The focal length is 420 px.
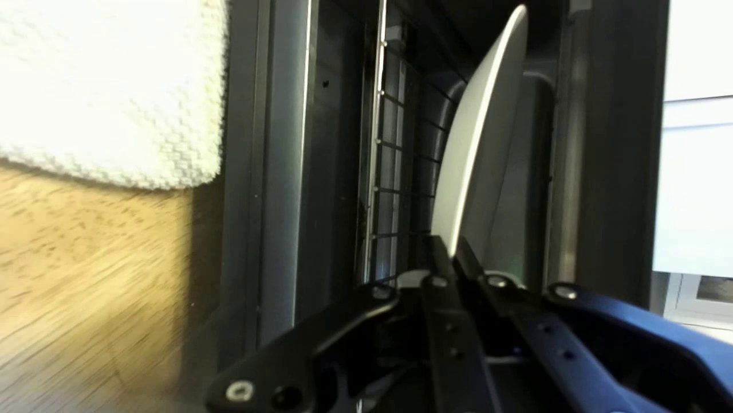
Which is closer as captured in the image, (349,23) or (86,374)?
(86,374)

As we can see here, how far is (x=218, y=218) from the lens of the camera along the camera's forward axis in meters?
0.231

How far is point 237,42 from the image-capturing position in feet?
0.677

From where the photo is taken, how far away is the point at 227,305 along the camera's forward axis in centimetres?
22.1

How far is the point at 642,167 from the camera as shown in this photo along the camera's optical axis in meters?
0.164

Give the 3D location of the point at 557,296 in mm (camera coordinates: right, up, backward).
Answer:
(53, -25, -118)

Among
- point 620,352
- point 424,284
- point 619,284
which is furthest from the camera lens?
point 619,284

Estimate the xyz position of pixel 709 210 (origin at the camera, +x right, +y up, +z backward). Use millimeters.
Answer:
(860, -4, -1063)

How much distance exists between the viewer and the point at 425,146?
35.7cm

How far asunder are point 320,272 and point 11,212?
0.180 m

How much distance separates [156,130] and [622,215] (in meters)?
0.194

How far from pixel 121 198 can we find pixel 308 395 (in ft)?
0.468

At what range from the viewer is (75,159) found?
0.153m

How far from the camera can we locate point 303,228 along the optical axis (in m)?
0.234

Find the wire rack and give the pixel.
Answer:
(378, 141)

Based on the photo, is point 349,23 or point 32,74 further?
point 349,23

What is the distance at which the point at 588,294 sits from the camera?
119 millimetres

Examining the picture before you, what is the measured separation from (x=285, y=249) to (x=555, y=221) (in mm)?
159
